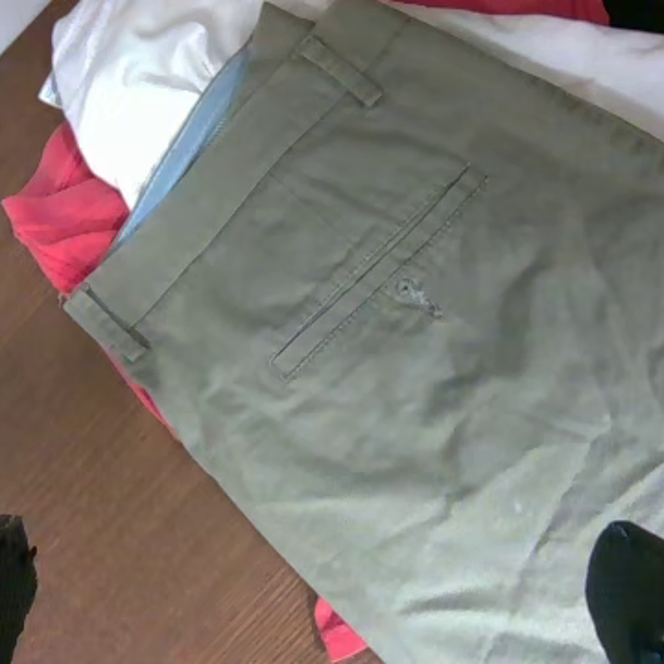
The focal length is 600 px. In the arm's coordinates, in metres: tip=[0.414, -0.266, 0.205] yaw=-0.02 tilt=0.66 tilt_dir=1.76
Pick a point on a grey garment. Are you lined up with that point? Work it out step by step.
Grey garment: at (486, 340)
Where the gripper would land if lowered vertically: (373, 491)
Error right in the picture ≈ 0.052 m
Error up in the picture ≈ 0.066 m
Picture right, in the arm's axes = (cos(yaw), sin(yaw)) = (cos(-0.02), sin(-0.02)) = (1.000, -0.020)
Picture up, in the arm's axes = (-sin(yaw), cos(yaw)) = (0.020, 1.000)
Move = error right × picture right + error up × picture up = 0.052 × (1.000, -0.020) + 0.066 × (0.020, 1.000) = (0.053, 0.065) m
Target = tip + move = (0.414, -0.266) + (0.053, 0.065) = (0.467, -0.201) m
Length of the move = √(0.053² + 0.065²) = 0.084 m
Lined up (within 0.02 m)? 0.084 ≥ 0.02, so no
